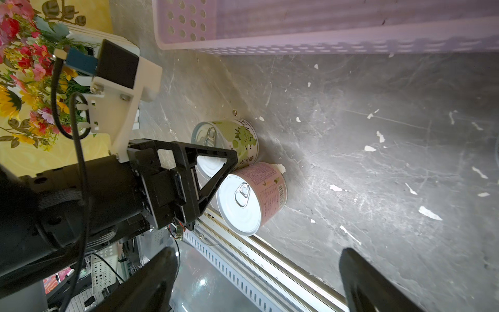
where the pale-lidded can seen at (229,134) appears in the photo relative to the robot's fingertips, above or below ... Above
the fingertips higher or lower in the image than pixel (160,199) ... Lower
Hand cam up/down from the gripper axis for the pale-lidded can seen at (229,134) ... Up
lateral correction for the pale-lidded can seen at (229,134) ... Left
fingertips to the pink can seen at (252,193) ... 4 inches
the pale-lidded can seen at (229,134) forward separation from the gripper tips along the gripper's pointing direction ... 6 inches
